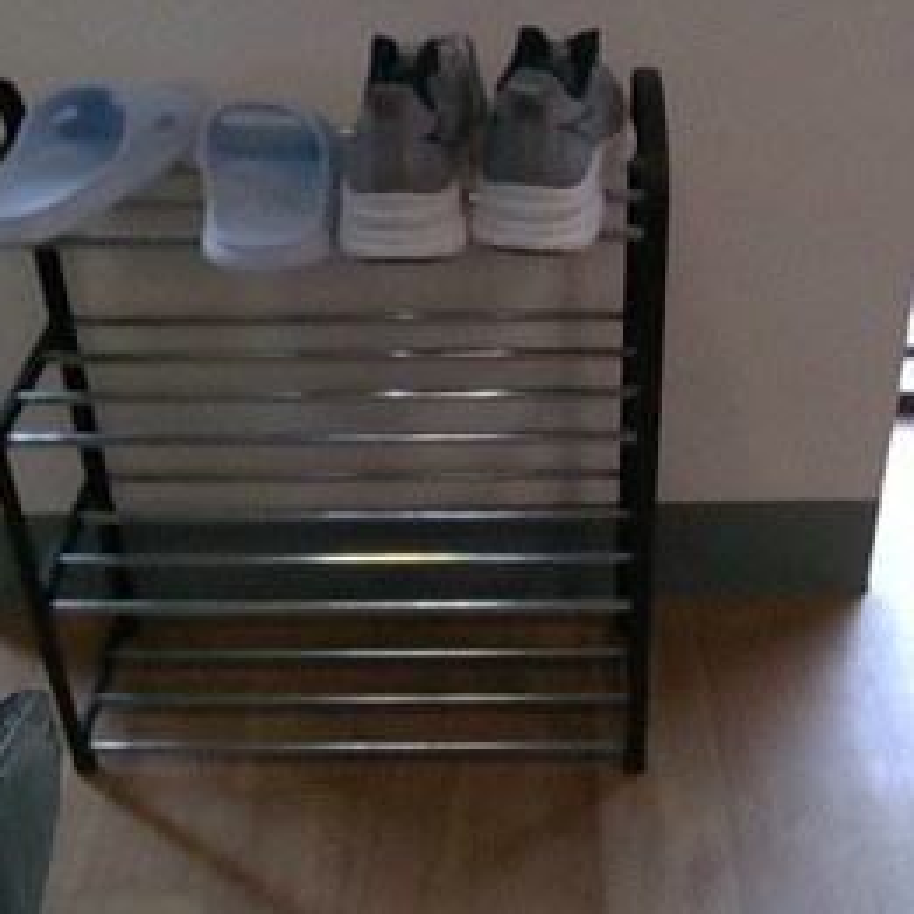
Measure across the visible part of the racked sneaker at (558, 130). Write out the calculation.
True size: about 14.8 cm
Edges: (543, 249), (571, 38)
Apparent size = sqrt((571 - 543)^2 + (249 - 38)^2) = 213 px
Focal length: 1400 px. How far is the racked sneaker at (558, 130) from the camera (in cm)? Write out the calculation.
Depth = focal length * true size / apparent size = 1400 * 14.8 / 213 = 97.3 cm
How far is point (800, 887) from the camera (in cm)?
103.5
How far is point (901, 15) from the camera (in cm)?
101.1
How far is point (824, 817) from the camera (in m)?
1.089
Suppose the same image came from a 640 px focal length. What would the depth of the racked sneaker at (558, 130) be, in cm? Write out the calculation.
Depth = focal length * true size / apparent size = 640 * 14.8 / 213 = 44.5 cm
